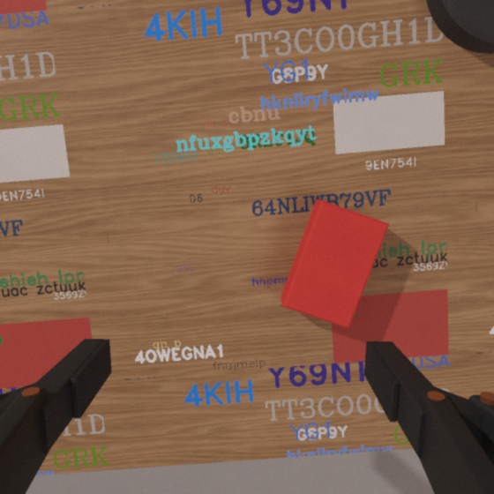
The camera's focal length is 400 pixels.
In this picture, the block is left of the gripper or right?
With the gripper as reference, the block sits to the right.

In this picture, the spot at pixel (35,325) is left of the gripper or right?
With the gripper as reference, the spot at pixel (35,325) sits to the left.

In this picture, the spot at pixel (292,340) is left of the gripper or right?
With the gripper as reference, the spot at pixel (292,340) sits to the right.

